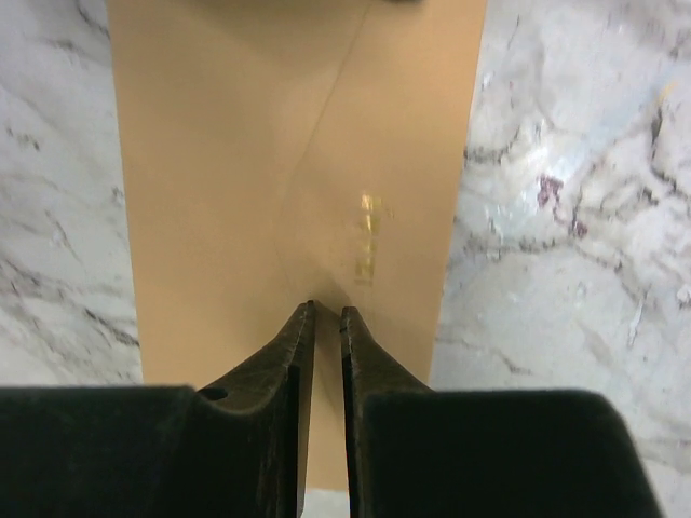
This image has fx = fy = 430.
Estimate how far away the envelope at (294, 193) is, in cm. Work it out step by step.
Actual size ≈ 11.1 cm
Endpoints: (125, 193), (456, 193)
Size in pixels = 456 - 125 = 331 px
Distance from the camera = focal length · actual size / size in pixels = 430 · 11.1 / 331 = 14.4 cm
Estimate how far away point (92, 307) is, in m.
0.160
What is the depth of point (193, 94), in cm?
13.1
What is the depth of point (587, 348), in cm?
15.1
